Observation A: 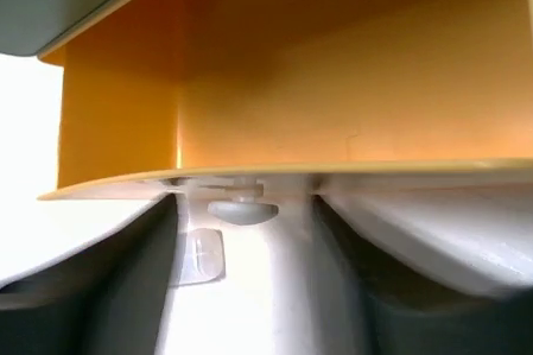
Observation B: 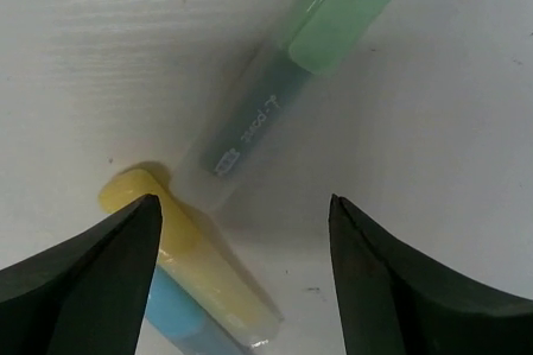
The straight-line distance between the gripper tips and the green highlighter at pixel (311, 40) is 5.6 cm.
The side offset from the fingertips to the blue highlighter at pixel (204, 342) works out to 2.3 cm to the left.
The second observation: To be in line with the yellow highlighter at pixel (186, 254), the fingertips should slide 2.6 cm to the left.
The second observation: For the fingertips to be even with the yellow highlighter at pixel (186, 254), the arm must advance 0.9 cm.
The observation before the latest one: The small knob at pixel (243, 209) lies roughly 1.2 cm from the fingertips.
